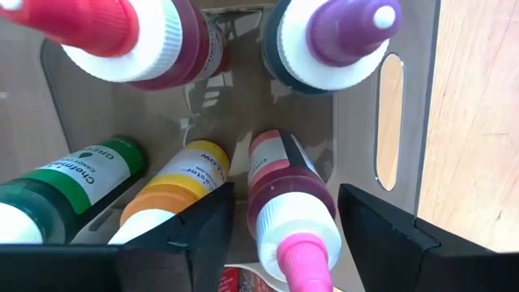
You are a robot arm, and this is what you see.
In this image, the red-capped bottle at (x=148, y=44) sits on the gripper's left.
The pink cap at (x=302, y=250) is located 4.1 cm from the end effector's fingertips.
